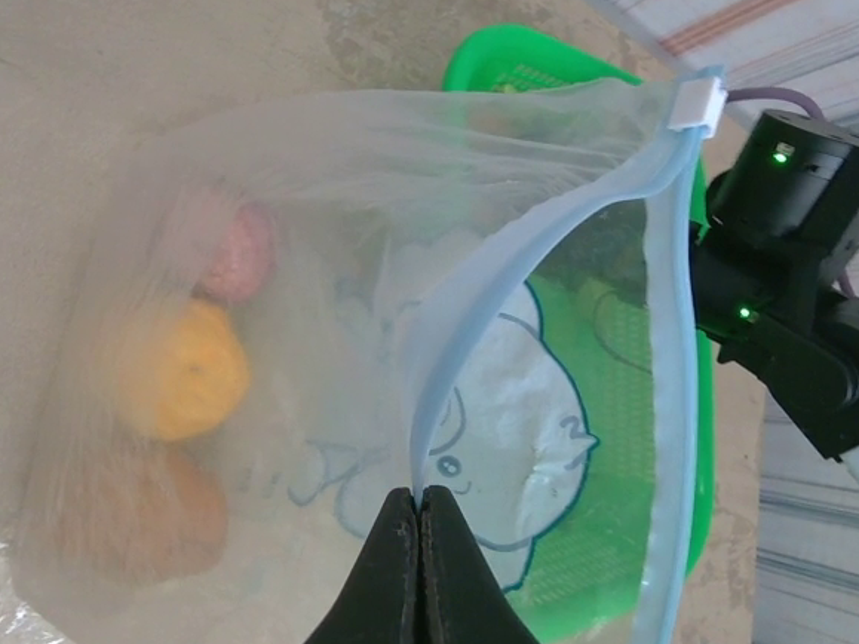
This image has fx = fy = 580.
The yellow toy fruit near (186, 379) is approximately 73 mm in width.
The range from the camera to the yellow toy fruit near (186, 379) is 317 mm.
